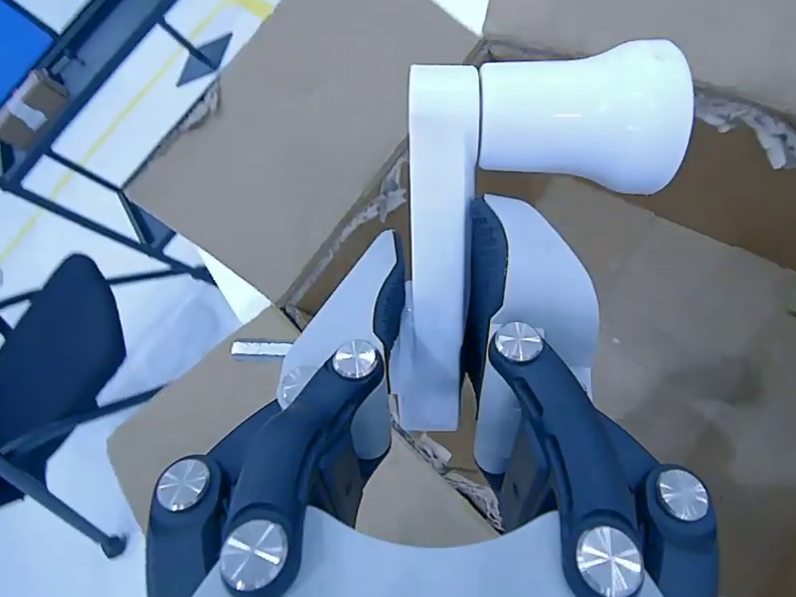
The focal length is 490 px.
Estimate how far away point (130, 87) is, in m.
2.563
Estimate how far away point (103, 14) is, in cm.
115.4
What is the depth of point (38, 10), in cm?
292.9
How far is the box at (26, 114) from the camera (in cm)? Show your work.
True size ≈ 16.2 cm
Endpoints: (4, 141), (55, 79)
Apparent size = sqrt((55 - 4)^2 + (141 - 79)^2) = 80 px
Distance from the camera = focal length * true size / apparent size = 490 * 16.2 / 80 = 99.2 cm
